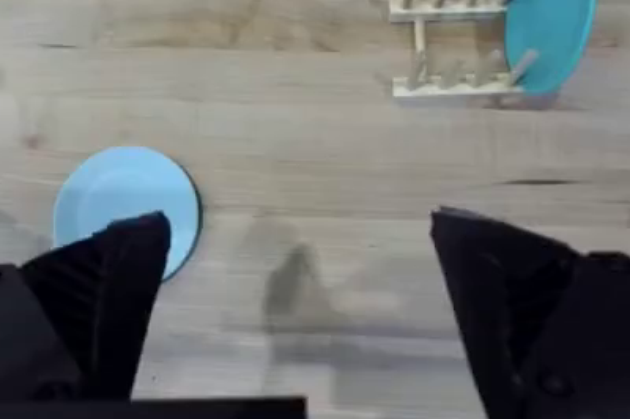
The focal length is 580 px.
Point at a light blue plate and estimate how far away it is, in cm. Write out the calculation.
Pixel: (129, 181)
Edges: (63, 185), (200, 227)
Size in pixels = √((200 − 63)² + (227 − 185)²) = 143 px
Physical size ≈ 11.5 cm
Depth = focal length × physical size ÷ size in pixels = 580 × 11.5 ÷ 143 = 46.6 cm
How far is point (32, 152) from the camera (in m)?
0.467
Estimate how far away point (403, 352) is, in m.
0.426
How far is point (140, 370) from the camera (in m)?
0.432
